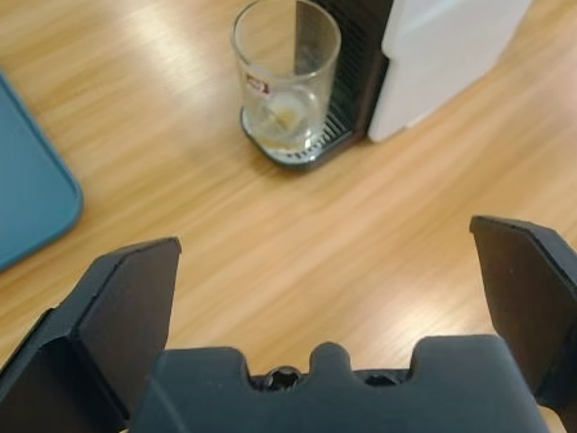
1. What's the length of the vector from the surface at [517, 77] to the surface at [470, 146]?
11 cm
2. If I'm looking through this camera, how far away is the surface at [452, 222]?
33 cm
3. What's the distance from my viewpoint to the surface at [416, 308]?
29 cm
